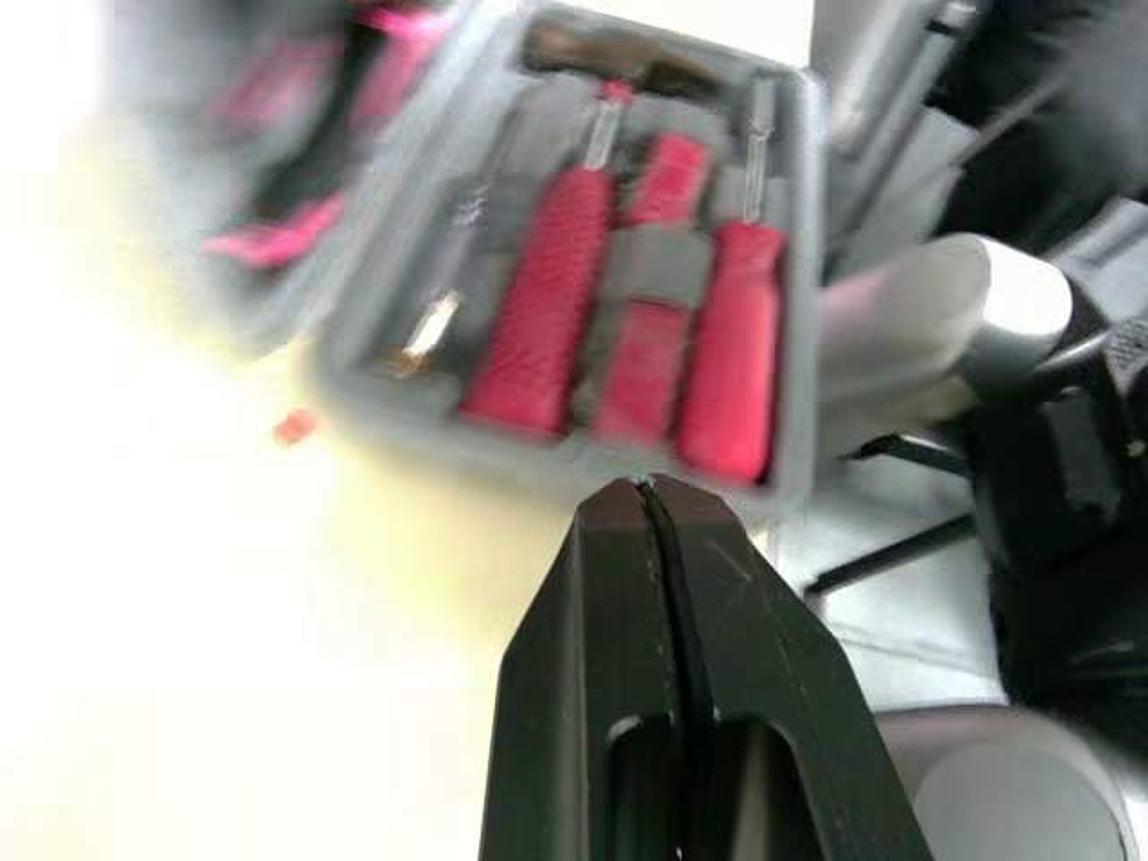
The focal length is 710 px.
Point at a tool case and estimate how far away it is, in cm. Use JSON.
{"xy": [512, 108], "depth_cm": 22.6}
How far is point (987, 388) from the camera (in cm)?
32.2
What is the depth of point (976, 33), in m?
0.892
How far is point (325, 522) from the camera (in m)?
0.151
